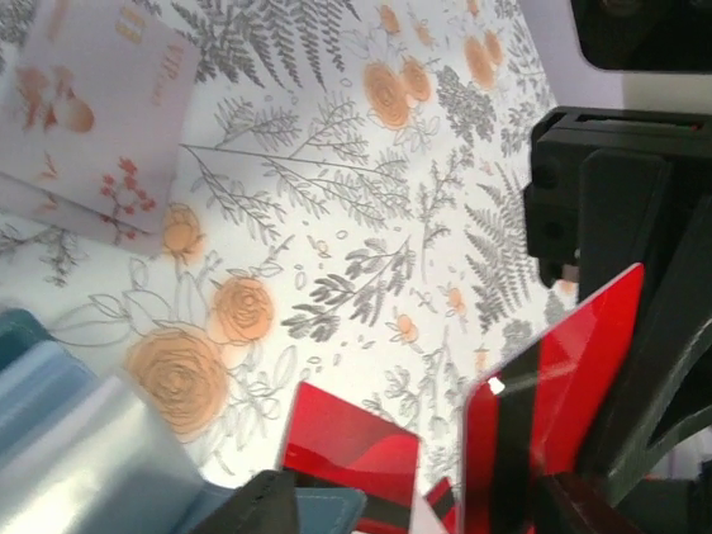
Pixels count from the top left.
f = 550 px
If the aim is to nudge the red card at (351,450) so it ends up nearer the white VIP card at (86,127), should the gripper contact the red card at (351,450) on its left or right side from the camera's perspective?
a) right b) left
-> a
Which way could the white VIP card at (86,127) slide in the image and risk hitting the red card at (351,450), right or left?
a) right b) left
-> a
